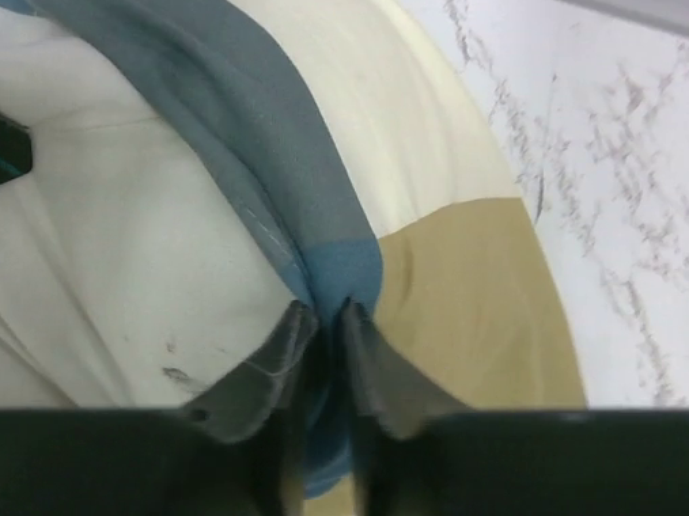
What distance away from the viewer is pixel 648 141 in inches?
16.96

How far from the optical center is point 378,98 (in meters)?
0.173

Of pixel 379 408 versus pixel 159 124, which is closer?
pixel 379 408

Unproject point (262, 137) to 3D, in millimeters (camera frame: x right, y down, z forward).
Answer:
(-22, -32, 140)

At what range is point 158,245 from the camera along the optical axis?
143 millimetres

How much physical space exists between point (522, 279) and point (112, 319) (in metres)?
0.157

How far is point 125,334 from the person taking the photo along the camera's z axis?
0.144 m

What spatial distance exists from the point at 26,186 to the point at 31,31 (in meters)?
0.057

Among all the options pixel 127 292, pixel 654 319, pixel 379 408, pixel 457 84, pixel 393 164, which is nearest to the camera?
pixel 379 408

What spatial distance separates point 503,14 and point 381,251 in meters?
0.399

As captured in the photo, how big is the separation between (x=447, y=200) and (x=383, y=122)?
37 mm

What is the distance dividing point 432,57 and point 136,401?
6.54 inches

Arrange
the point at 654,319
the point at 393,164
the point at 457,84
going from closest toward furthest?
the point at 393,164 → the point at 457,84 → the point at 654,319

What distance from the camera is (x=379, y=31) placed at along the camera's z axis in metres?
0.190

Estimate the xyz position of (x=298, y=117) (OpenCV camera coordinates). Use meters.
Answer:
(-0.013, -0.040, 0.148)

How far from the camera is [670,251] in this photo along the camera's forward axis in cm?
39.7

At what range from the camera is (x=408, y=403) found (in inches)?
3.16

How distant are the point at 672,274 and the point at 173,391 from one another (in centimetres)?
37.7

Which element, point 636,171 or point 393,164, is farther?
point 636,171

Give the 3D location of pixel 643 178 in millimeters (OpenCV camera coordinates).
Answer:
(235, -63, 418)

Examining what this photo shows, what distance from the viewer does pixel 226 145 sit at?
14.3cm

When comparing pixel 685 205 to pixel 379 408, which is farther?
pixel 685 205

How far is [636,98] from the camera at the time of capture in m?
0.446
